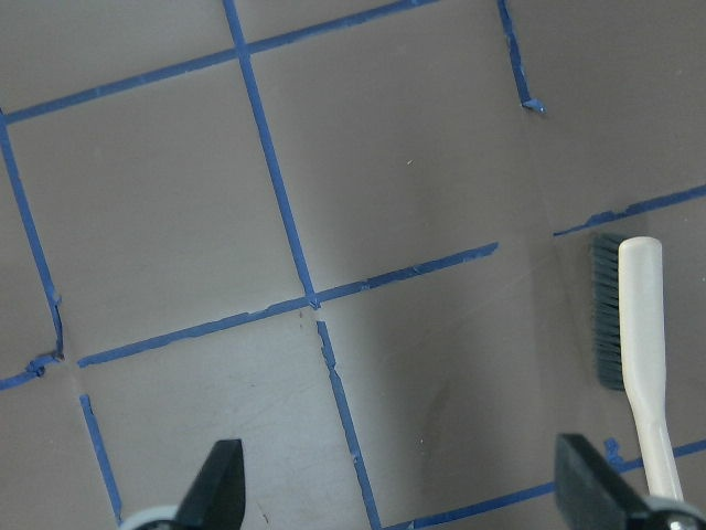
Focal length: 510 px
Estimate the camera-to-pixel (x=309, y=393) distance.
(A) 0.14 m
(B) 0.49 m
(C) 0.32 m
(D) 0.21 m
B
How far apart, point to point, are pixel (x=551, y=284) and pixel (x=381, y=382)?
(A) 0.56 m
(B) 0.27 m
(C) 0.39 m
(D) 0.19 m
D
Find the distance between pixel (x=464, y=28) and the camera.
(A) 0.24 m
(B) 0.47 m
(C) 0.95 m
B
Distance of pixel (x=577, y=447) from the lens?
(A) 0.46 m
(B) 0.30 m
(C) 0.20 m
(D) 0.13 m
D
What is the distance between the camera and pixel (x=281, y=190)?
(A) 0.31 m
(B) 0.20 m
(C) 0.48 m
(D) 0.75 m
C
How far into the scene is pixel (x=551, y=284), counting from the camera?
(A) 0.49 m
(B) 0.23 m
A
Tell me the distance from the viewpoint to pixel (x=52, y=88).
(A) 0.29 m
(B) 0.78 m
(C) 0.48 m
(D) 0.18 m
C
